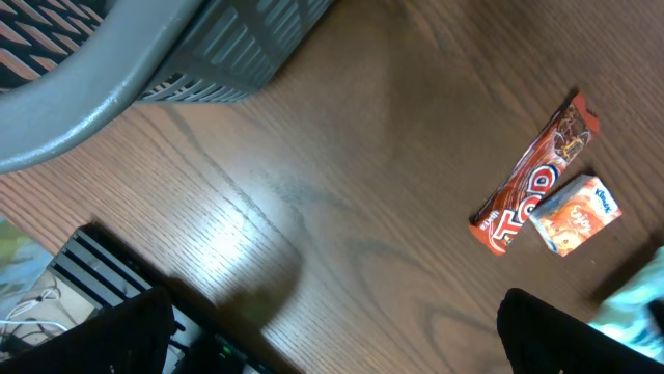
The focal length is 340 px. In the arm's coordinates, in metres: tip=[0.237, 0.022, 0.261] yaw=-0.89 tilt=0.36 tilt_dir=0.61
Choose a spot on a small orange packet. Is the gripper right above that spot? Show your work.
Small orange packet: pixel (579, 209)
Where the gripper would land: (326, 194)
Error right in the image ≈ 0.252 m
Error up in the image ≈ -0.008 m
Image right, in the arm's axes = (cos(yaw), sin(yaw)) = (cos(-0.89), sin(-0.89)) = (0.629, -0.777)
Image up, in the arm's axes = (-sin(yaw), cos(yaw)) = (0.777, 0.629)
Move = error right × image right + error up × image up = 0.252 × (0.629, -0.777) + (-0.008) × (0.777, 0.629) = (0.152, -0.201) m
Target = tip + move = (0.237, 0.022) + (0.152, -0.201) = (0.389, -0.179) m
Length of the move = √(0.152² + (-0.201)²) = 0.252 m
Lined up (within 0.02 m)? 0.252 ≥ 0.02, so no
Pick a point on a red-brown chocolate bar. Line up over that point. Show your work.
Red-brown chocolate bar: pixel (571, 129)
Where the gripper would land: (326, 194)
Error right in the image ≈ 0.245 m
Error up in the image ≈ 0.071 m
Image right, in the arm's axes = (cos(yaw), sin(yaw)) = (cos(-0.89), sin(-0.89)) = (0.629, -0.777)
Image up, in the arm's axes = (-sin(yaw), cos(yaw)) = (0.777, 0.629)
Move = error right × image right + error up × image up = 0.245 × (0.629, -0.777) + 0.071 × (0.777, 0.629) = (0.209, -0.146) m
Target = tip + move = (0.237, 0.022) + (0.209, -0.146) = (0.446, -0.124) m
Length of the move = √(0.209² + (-0.146)²) = 0.255 m
Already lined up (within 0.02 m)? 0.255 ≥ 0.02, so no
